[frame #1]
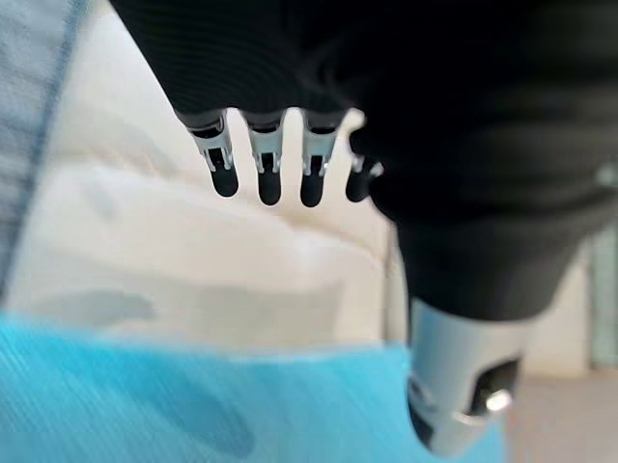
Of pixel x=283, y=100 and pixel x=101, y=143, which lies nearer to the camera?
pixel x=283, y=100

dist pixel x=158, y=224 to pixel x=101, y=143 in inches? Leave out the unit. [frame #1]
3.5

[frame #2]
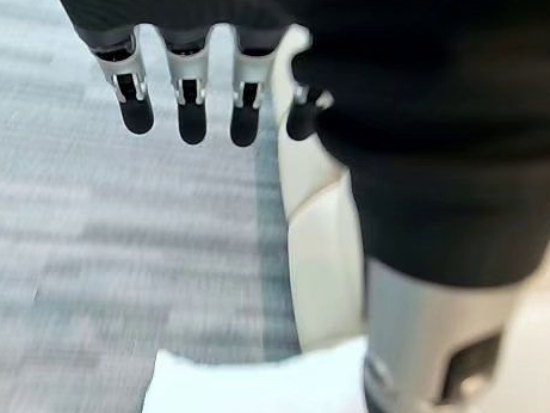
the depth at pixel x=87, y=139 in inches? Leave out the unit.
25.0

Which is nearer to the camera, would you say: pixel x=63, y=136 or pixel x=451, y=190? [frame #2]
pixel x=451, y=190

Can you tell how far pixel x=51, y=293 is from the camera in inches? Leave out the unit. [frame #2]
19.9

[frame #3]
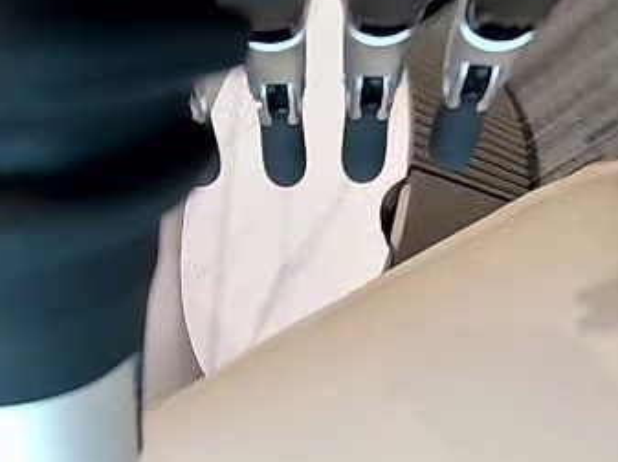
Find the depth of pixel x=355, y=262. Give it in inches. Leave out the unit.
25.3

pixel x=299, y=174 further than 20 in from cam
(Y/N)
N.

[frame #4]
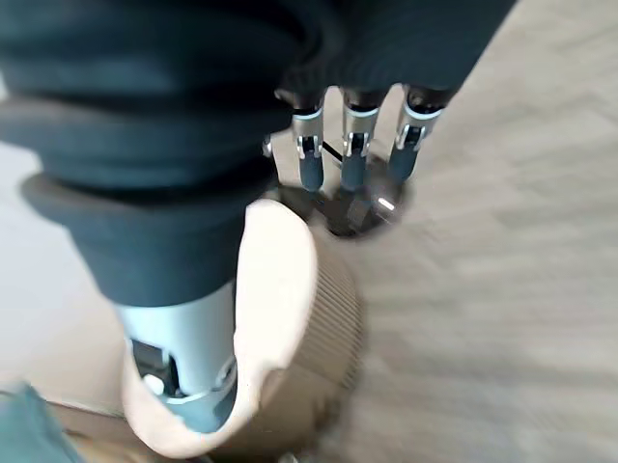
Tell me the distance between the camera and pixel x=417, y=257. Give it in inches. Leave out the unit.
32.1

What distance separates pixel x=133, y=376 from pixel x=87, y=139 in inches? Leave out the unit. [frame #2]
16.0

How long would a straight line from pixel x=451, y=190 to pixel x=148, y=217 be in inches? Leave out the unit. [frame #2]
23.6

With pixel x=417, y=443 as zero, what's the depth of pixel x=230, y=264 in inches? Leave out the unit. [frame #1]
6.0

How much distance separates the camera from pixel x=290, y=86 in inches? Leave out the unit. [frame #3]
5.8

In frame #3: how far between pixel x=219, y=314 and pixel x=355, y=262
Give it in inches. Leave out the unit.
12.0

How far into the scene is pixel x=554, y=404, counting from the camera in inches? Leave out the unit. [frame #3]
9.4

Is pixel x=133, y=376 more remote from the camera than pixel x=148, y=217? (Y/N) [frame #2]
N.

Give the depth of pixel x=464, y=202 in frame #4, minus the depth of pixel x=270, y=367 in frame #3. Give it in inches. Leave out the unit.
17.7

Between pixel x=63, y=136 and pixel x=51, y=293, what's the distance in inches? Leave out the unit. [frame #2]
11.0

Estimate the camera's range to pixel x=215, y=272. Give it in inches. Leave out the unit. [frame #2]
23.2

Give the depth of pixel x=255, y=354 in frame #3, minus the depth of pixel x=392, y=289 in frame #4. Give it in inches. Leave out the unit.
-16.0

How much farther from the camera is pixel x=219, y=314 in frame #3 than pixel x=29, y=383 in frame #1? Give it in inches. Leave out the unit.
29.8

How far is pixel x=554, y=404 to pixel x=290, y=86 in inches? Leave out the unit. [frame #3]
6.9

